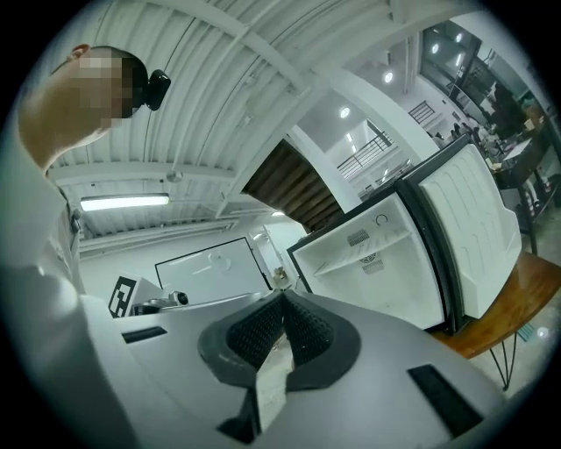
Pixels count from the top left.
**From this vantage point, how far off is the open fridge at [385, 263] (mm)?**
It's 447mm away.

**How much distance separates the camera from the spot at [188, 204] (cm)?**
231.0cm from the camera.

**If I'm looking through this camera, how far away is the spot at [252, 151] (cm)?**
181.1cm from the camera.

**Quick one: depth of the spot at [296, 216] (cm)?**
It's roughly 324.7cm from the lens.

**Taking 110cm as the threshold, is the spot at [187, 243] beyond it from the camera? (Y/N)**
Y

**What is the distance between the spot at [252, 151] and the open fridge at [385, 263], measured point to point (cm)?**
Roughly 202.7cm in a straight line.

